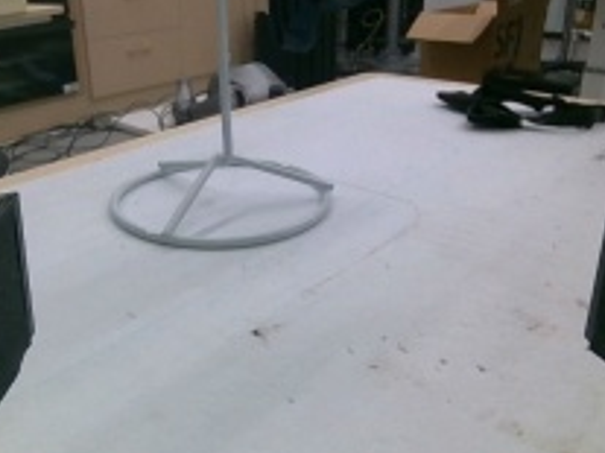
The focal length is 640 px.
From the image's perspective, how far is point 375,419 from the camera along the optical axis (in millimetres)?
224

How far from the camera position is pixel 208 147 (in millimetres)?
497

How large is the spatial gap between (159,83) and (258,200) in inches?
115.60

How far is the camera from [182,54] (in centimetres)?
320.2

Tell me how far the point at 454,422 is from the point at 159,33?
3.107 m

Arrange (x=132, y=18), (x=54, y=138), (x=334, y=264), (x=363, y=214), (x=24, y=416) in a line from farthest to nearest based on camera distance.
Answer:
(x=132, y=18) → (x=54, y=138) → (x=363, y=214) → (x=334, y=264) → (x=24, y=416)

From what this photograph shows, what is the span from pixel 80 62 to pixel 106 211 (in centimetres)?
268.6

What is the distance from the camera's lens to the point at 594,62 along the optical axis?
1999 millimetres

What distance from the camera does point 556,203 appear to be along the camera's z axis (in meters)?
0.400

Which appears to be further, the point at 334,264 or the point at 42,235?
the point at 42,235

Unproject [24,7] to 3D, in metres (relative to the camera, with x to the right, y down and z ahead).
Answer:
(-0.721, -0.568, 1.558)

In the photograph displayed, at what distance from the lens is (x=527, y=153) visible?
0.485 meters

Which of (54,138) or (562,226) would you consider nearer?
(562,226)

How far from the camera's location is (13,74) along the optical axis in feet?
8.559

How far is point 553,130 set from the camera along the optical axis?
0.542 m

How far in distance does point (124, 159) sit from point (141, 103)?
2793 millimetres

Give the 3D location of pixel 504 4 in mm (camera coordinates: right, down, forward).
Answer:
(718, -800, 2307)

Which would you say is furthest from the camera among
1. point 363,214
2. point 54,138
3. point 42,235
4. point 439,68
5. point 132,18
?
point 132,18

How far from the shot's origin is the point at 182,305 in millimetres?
286

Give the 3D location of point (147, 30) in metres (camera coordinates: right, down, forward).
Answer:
(-0.760, -0.957, 3.000)

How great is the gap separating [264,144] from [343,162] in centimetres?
7.3

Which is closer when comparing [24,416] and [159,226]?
[24,416]

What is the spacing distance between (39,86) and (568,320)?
2.837m
